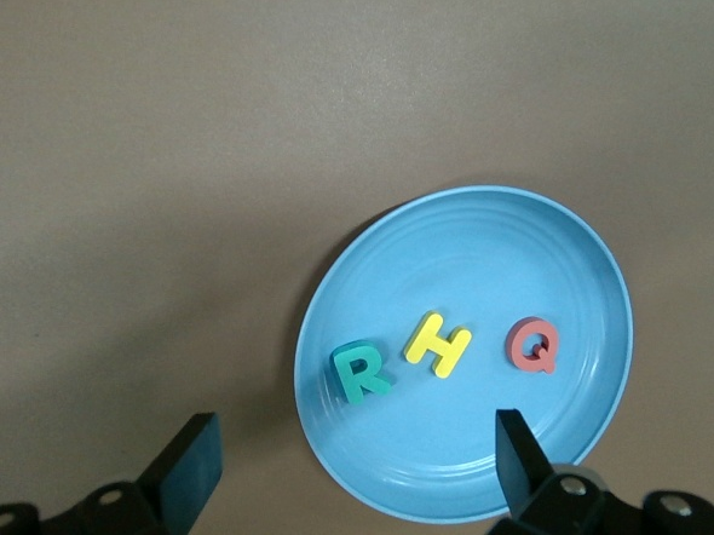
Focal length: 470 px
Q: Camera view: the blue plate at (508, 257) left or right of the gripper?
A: right
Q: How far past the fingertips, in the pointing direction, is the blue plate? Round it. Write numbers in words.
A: eleven centimetres
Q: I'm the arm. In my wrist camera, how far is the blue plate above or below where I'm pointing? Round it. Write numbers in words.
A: four centimetres up
